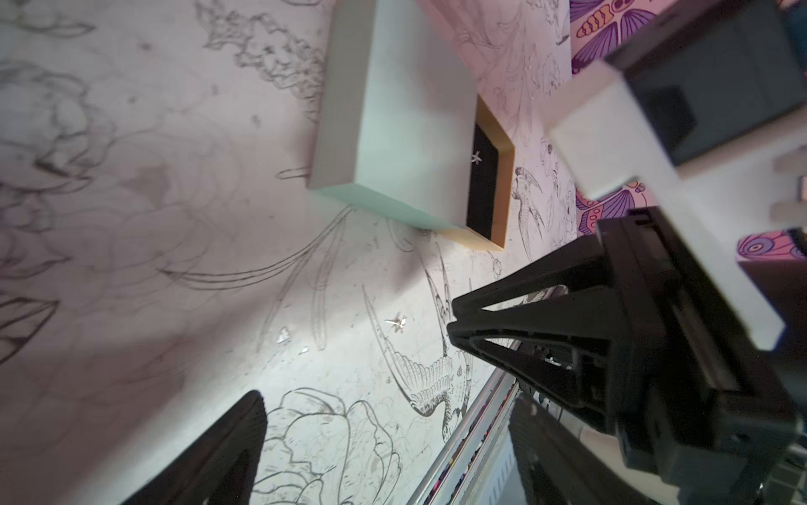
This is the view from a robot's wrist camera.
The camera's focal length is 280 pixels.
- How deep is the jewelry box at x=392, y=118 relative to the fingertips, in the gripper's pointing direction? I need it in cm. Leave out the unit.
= 8.0
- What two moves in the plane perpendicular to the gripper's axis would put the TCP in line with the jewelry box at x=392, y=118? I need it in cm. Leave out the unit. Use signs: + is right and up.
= (0.1, 7.9)
